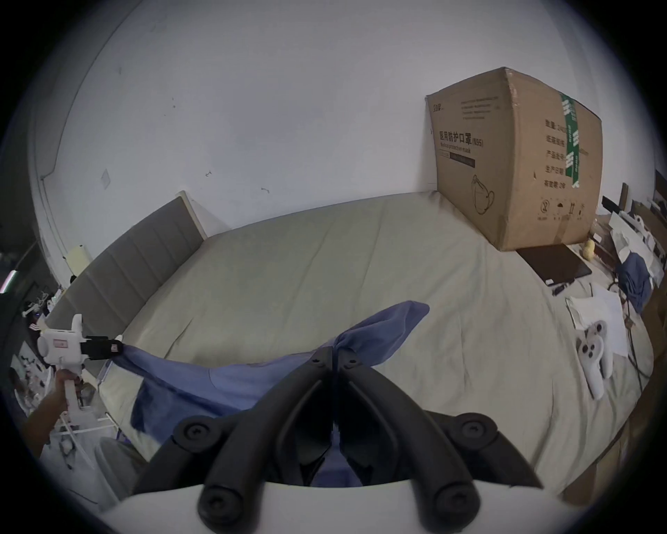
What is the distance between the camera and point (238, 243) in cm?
90.4 cm
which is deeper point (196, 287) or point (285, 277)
point (196, 287)
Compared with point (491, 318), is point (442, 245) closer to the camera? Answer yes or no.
no
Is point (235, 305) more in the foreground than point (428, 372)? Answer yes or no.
no
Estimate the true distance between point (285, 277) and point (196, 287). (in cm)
41.1 cm
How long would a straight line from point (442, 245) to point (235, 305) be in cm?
62.5 cm
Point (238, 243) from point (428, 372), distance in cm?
93.5 cm
